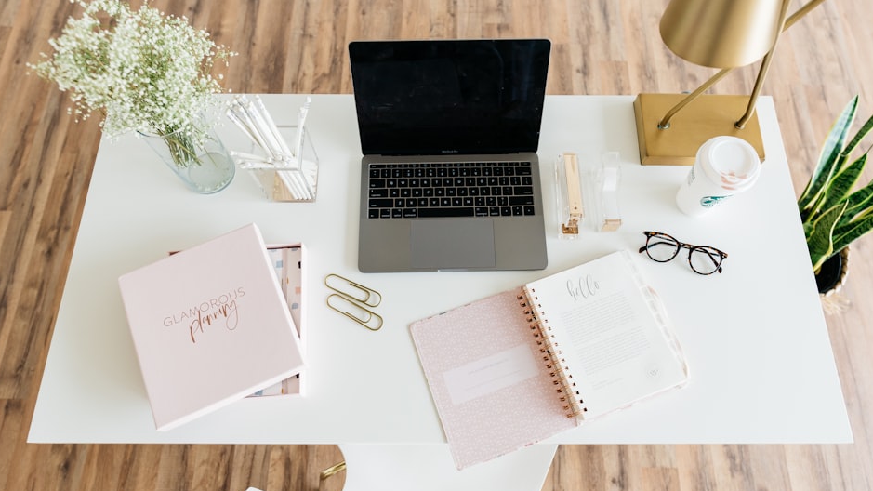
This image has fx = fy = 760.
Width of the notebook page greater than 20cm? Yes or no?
No

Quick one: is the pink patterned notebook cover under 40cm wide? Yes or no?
Yes

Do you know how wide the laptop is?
Maybe 27.9cm.

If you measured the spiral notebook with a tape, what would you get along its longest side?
Looks like 37.5cm.

